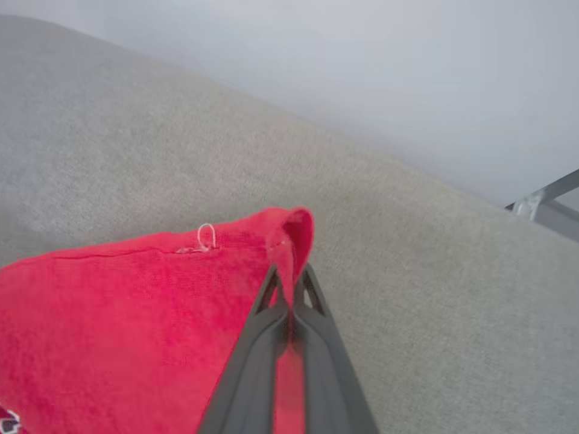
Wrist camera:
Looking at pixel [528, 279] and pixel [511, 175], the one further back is pixel [511, 175].
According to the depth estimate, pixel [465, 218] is 27 centimetres from the camera.
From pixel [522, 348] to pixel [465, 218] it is 12 centimetres.
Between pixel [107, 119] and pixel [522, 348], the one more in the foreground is pixel [522, 348].
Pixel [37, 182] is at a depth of 28 centimetres.
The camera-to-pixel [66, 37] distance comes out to 37 centimetres.
